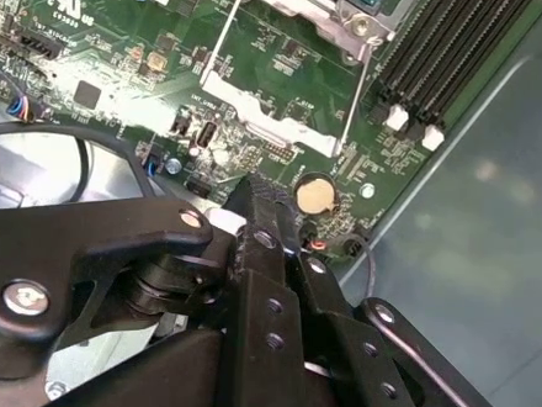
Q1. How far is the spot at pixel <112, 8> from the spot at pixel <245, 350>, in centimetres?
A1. I get 18.6 centimetres.

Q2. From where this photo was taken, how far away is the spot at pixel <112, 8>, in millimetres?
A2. 212 millimetres, roughly.

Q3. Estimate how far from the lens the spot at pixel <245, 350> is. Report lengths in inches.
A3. The depth is 2.9 inches.

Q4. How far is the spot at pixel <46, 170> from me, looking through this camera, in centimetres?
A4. Its depth is about 25.5 centimetres.

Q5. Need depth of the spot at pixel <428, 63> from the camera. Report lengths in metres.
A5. Somewhere near 0.230 metres.

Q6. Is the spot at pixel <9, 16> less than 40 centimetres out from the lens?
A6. Yes

